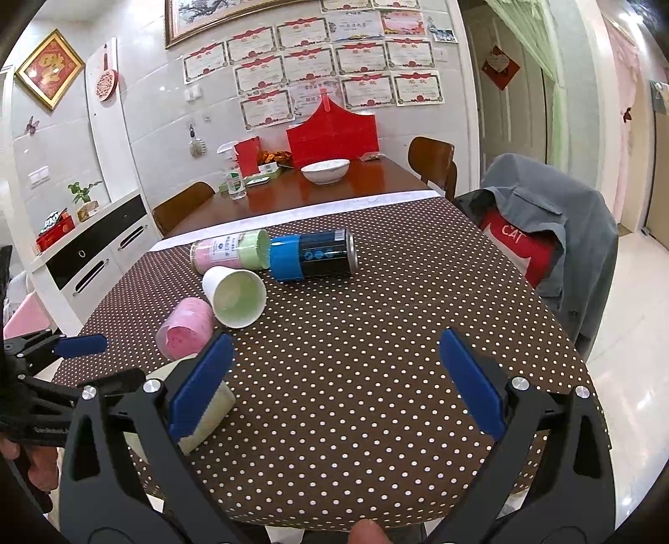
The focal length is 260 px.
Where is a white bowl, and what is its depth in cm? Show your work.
Pixel: (324, 173)
Edges: (305, 177), (348, 167)
Size in pixels = √((348 − 305)² + (177 − 167)²) = 44 px
Real size ≈ 14.8 cm
Distance from the camera = focal length × real size ÷ size in pixels = 260 × 14.8 ÷ 44 = 87.5 cm
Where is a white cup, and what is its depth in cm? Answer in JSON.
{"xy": [235, 293], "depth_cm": 31.9}
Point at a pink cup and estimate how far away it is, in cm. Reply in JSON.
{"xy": [187, 331], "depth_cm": 23.8}
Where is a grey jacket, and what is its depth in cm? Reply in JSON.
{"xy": [533, 195], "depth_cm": 50.2}
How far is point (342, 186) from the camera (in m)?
0.776
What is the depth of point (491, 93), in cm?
163.8
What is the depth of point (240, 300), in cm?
32.4
